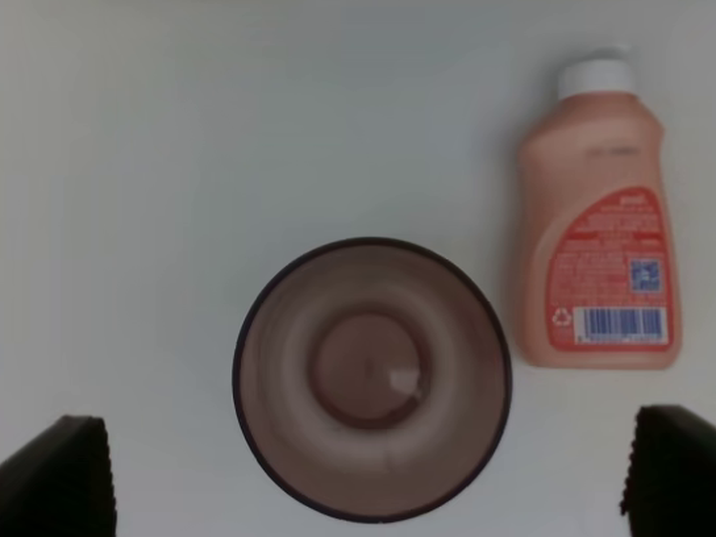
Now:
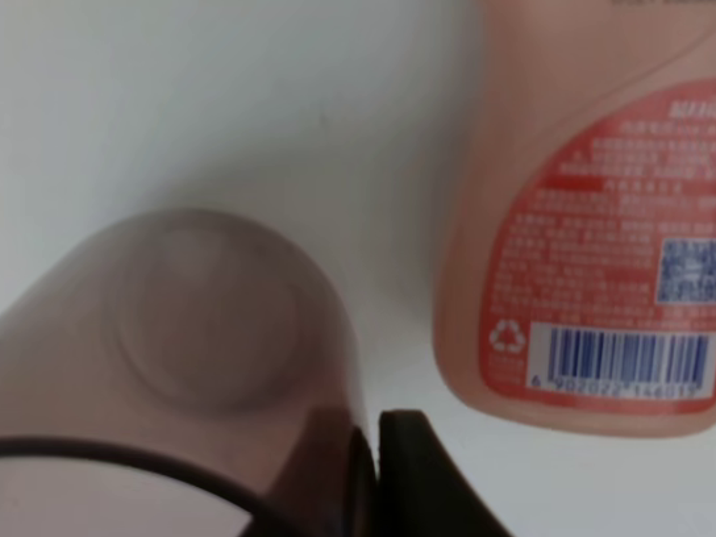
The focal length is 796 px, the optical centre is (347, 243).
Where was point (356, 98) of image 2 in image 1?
[455, 224]
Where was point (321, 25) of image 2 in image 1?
[436, 189]
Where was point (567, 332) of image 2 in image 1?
[591, 310]
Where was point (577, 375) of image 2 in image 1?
[600, 332]
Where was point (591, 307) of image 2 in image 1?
[601, 296]
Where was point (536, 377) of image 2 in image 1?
[579, 336]
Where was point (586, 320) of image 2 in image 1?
[600, 303]
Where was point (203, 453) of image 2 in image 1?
[372, 445]
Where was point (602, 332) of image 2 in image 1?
[608, 308]
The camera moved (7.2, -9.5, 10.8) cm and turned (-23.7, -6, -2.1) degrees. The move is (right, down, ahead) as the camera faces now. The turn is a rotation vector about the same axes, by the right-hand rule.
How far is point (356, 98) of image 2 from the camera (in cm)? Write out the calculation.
Match in image 1: (455, 224)
Lens distortion: small
Corrected for the turn = (455, 224) rotated by (23.7, 6, 2.1) degrees = (566, -128)
Parallax in y = -128 − 98 = -226 px
Pixels from centre = -128 − 243 = -371 px
Depth = (focal length × move down − pixels from centre × move ahead) / parallax = (796 × (-9.5) − (-371) × 10.8) / (-226) = (-7562 − (-4006.8)) / (-226) = -3555.2 / (-226) = 15.7 cm
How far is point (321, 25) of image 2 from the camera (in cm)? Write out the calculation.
Match in image 1: (436, 189)
Lens distortion: small
Corrected for the turn = (436, 189) rotated by (23.7, 6, 2.1) degrees = (549, -172)
Parallax in x = 549 − 321 = 228 px
Pixels from centre = 549 − 347 = 202 px
Depth = (focal length × move right − pixels from centre × move ahead) / parallax = (796 × 7.2 − 202 × 10.8) / 228 = (5731.2 − 2181.6) / 228 = 3549.6 / 228 = 15.6 cm
